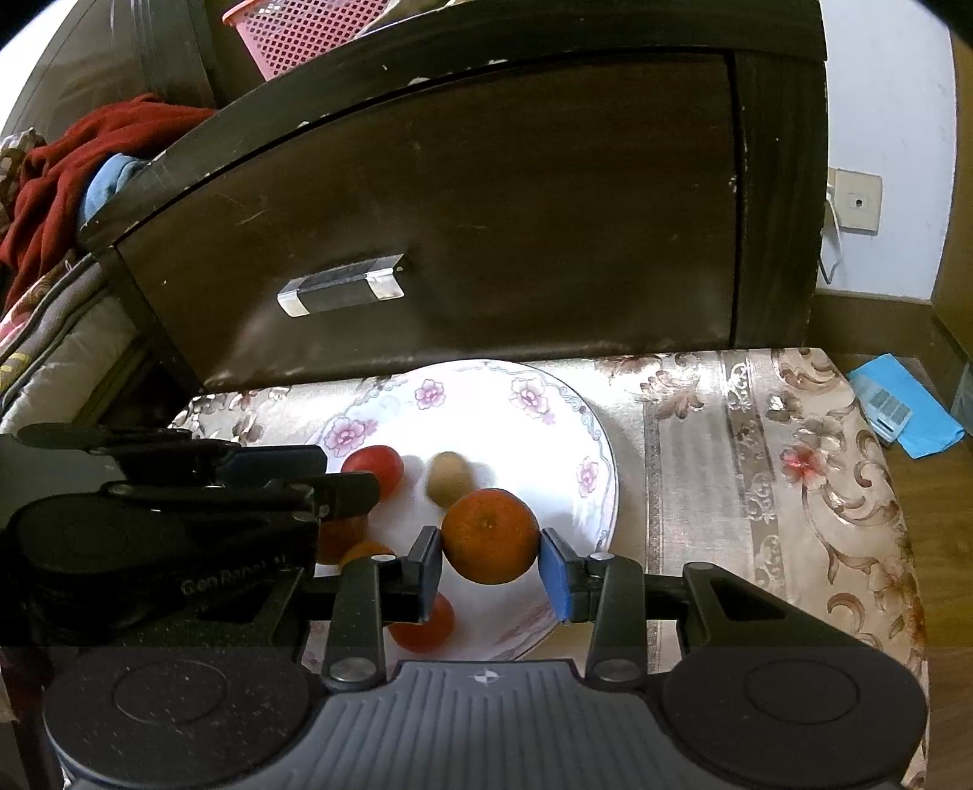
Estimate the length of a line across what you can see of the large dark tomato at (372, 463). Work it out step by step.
Real size ≈ 2.9 cm
Edges: (355, 451), (399, 482)
Apparent size = √((399 − 355)² + (482 − 451)²) = 54 px
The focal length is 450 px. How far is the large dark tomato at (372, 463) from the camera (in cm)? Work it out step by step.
Distance from the camera = focal length × real size ÷ apparent size = 450 × 2.9 ÷ 54 = 24.2 cm
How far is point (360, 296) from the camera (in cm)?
24.4
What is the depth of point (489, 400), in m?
0.246
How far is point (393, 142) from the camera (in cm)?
18.7
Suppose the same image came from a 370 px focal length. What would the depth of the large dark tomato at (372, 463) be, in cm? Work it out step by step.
Distance from the camera = focal length × real size ÷ apparent size = 370 × 2.9 ÷ 54 = 19.9 cm
